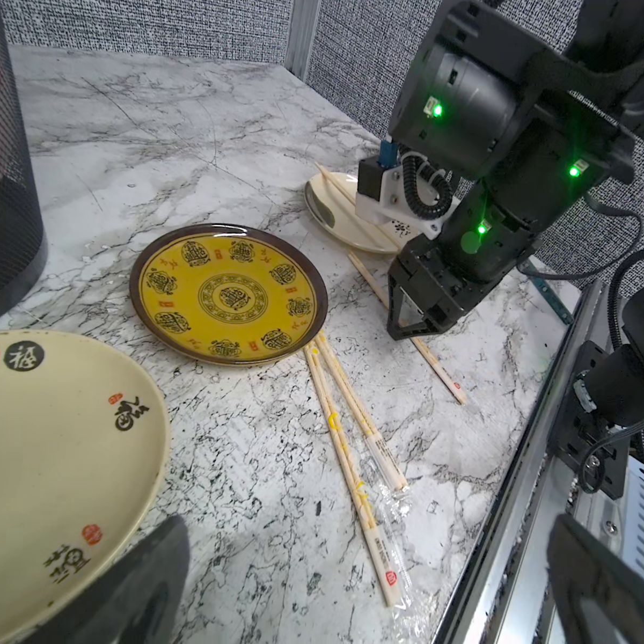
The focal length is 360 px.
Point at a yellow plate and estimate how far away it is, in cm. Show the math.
Location: (229, 296)
Edges: (130, 294), (326, 294)
Span in the image = 326 - 130 = 196 px
True span ~ 14.7 cm
Distance = focal length * true span / span in the image = 360 * 14.7 / 196 = 27.0 cm
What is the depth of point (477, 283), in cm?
26.8
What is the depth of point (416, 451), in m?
0.272
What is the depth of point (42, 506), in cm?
17.4
